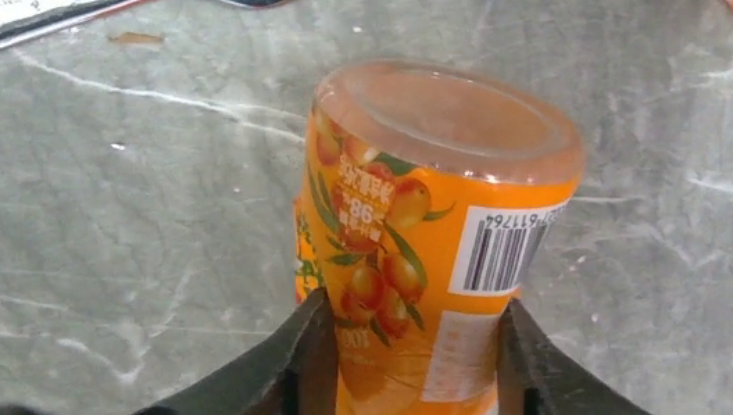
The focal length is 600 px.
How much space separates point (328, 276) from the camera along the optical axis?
5.20 inches

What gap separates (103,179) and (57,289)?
3.7 cm

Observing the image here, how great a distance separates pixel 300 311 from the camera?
125mm

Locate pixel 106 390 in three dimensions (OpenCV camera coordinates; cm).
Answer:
(-7.9, 5.7, 19.4)

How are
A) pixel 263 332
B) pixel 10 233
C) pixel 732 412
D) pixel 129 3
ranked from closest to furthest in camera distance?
pixel 129 3
pixel 10 233
pixel 263 332
pixel 732 412

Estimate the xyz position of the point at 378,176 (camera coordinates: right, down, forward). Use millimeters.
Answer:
(3, -6, 114)

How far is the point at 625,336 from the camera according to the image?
0.211m

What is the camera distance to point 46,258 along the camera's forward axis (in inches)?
6.83

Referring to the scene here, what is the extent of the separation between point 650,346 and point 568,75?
0.375ft

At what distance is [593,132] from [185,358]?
0.470ft

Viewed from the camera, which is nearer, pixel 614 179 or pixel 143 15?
pixel 143 15

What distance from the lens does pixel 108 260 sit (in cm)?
17.6

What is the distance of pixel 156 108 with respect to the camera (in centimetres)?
16.0

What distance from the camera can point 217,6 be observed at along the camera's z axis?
15.1cm

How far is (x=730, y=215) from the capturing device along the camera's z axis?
0.193 meters

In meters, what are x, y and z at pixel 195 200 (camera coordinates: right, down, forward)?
(-0.046, -0.002, 0.171)

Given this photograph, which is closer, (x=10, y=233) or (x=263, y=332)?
(x=10, y=233)

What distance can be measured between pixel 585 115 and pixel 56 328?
165mm

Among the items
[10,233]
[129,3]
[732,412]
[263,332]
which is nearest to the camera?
[129,3]

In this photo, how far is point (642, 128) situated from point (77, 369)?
18.6 cm

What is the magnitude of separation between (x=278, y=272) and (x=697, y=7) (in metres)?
0.144

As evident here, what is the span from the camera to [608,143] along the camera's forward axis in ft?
0.580

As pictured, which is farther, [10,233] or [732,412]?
[732,412]
